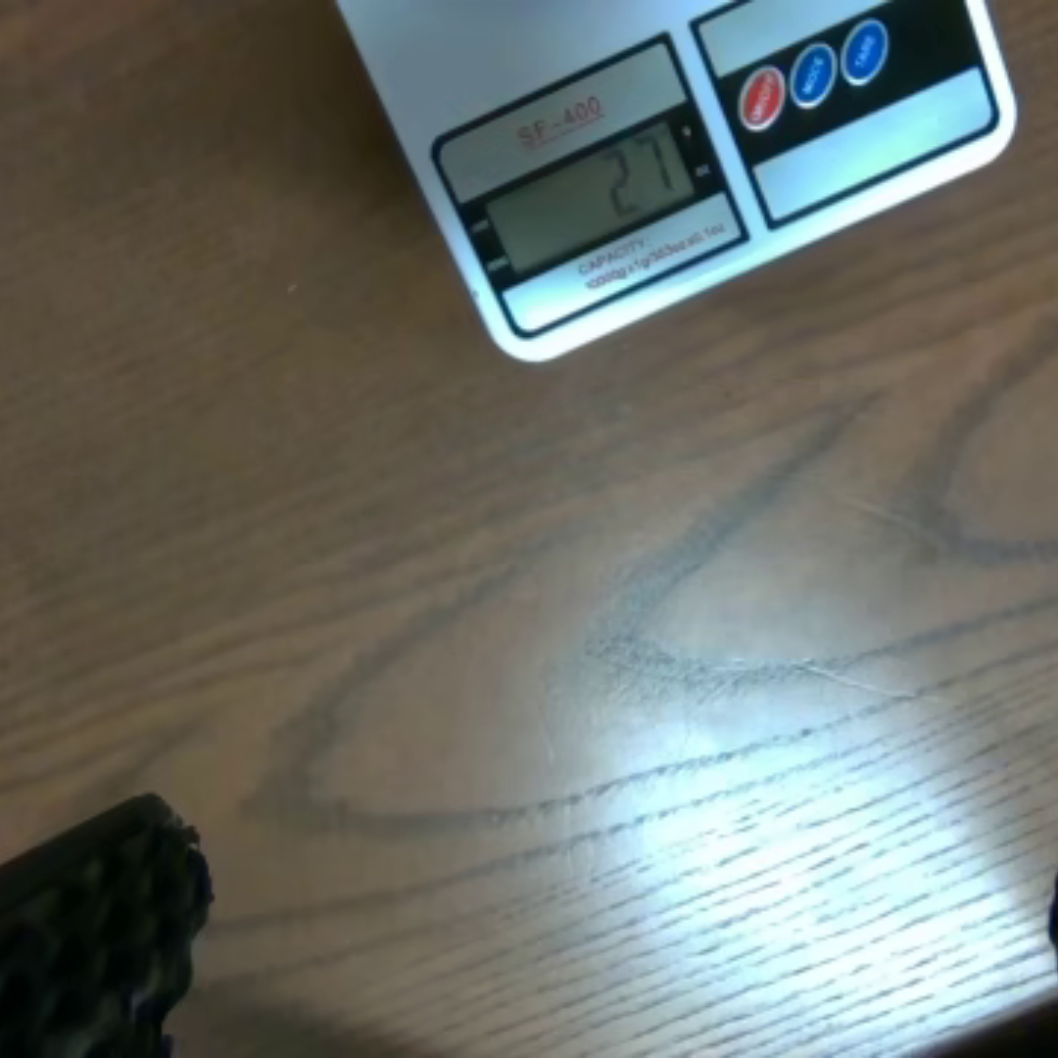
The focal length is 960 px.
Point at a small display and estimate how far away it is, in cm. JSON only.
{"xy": [621, 180], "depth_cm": 24.7}
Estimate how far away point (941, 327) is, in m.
0.270
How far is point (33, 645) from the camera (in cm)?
27.9
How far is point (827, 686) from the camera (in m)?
0.283
